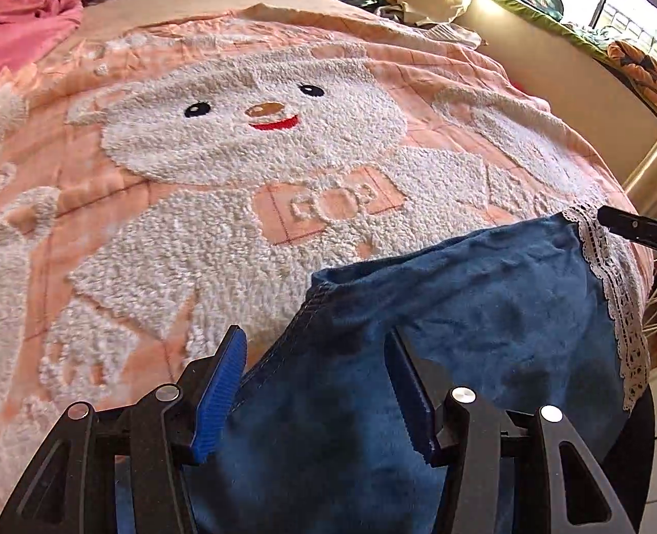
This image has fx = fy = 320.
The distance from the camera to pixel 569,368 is 5.2 inches.
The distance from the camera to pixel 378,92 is 12.2 inches.
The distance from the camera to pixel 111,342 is 5.0 inches.
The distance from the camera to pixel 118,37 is 14.7 inches.
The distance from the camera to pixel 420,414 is 2.9 inches.
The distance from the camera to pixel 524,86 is 48.9 inches.
